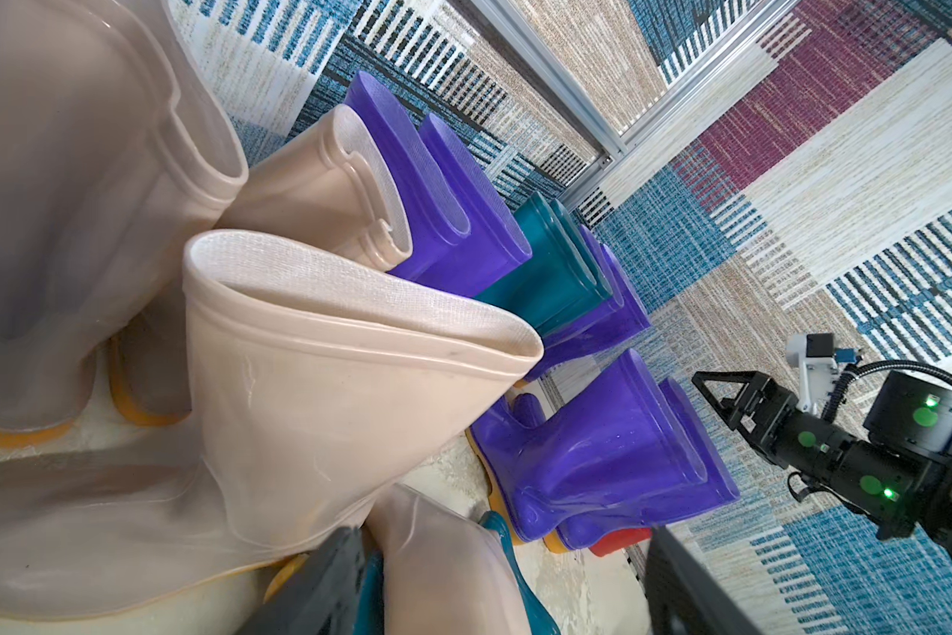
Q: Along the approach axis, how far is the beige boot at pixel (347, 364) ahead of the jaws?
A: 82 millimetres
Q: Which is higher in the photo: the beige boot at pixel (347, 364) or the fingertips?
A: the beige boot at pixel (347, 364)
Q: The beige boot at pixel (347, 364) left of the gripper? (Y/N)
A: Y
